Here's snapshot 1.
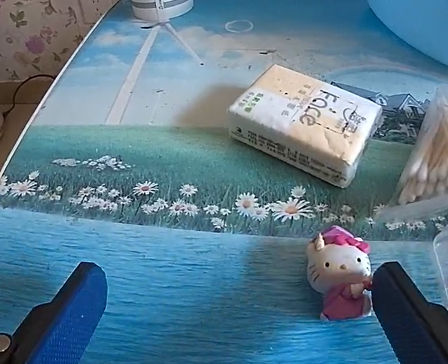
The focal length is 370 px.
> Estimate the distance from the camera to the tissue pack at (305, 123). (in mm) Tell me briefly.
Roughly 162 mm.
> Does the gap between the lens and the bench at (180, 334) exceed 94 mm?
yes
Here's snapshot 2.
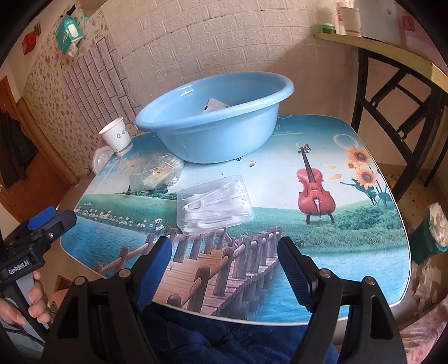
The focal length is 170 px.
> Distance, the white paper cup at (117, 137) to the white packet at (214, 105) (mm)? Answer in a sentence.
They're about 246 mm apart.
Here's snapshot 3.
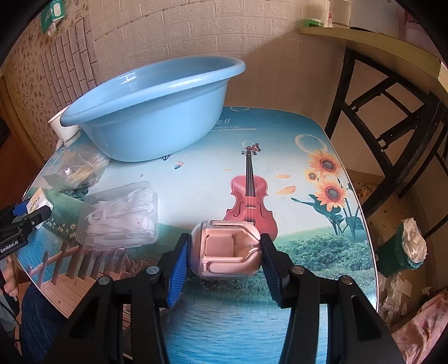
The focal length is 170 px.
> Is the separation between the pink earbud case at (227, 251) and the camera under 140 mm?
yes
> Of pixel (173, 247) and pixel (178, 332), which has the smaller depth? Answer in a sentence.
Pixel (178, 332) is in front.
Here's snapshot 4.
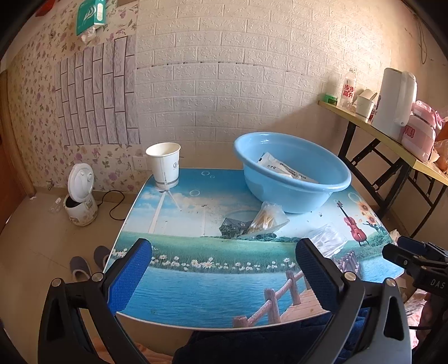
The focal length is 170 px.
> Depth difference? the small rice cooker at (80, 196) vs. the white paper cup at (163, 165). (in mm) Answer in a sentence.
The small rice cooker at (80, 196) sits 405 mm further back.
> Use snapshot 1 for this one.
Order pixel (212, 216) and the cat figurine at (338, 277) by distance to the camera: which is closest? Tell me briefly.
Looks like the cat figurine at (338, 277).
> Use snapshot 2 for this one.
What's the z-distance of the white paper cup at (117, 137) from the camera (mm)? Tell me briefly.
Roughly 342 mm.
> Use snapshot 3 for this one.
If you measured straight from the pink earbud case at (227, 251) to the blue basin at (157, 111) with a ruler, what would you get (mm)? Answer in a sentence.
I'd say 130 mm.
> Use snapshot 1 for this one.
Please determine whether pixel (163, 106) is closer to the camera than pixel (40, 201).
no
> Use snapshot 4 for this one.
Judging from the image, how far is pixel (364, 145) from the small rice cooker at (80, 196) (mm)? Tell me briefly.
Straight line: 1534 mm.
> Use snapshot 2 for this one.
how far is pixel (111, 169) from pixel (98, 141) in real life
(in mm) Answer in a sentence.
It's about 1110 mm.
